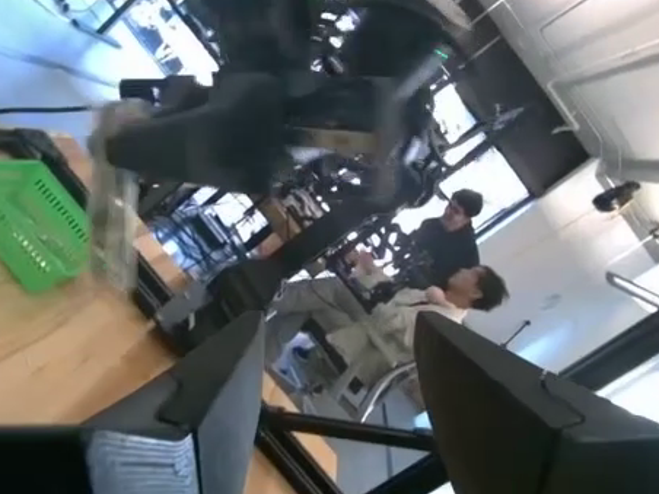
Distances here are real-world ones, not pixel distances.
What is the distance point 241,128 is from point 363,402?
2.276 metres

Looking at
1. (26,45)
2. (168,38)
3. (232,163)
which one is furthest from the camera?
(168,38)

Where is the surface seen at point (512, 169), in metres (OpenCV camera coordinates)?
(1.728, -0.731, 4.567)

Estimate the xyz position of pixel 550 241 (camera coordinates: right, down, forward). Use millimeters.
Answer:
(2056, -53, 4506)

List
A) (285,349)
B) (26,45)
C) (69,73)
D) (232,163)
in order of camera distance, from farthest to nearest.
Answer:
(69,73) > (26,45) > (285,349) > (232,163)

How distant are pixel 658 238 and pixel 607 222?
418 millimetres

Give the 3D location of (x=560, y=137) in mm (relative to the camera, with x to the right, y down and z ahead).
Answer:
(2154, -1021, 4515)

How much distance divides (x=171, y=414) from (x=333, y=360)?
2408 millimetres

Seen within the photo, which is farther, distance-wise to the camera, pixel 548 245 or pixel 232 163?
pixel 548 245

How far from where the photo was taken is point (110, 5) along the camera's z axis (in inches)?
168.91

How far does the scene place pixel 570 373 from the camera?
638 mm

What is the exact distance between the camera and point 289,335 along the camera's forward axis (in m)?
2.463

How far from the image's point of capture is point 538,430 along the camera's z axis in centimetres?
6.2

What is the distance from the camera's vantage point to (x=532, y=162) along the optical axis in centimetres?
455.7

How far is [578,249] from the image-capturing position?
14.598 ft

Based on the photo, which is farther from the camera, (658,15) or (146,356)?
(658,15)

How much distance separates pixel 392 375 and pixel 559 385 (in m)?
2.306

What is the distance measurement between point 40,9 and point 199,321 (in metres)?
4.042

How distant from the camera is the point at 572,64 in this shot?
3.941 meters

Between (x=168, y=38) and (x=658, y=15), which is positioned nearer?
(x=658, y=15)

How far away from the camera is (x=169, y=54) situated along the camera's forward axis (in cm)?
431.9

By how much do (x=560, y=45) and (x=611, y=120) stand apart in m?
0.741

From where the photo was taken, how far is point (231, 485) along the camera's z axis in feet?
0.244
